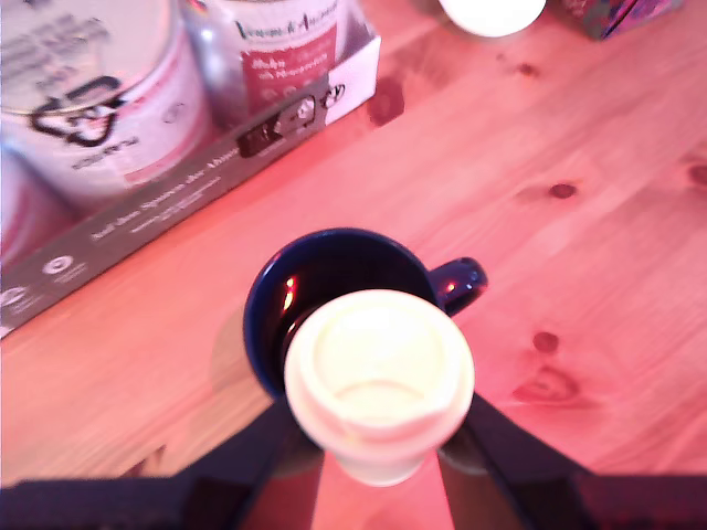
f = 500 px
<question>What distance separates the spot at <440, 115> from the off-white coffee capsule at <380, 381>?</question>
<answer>Close to 296 mm.</answer>
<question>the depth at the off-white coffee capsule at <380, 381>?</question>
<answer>I'd estimate 94 mm.</answer>
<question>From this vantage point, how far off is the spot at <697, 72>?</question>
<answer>386 mm from the camera.</answer>
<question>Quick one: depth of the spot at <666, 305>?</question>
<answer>Close to 316 mm.</answer>
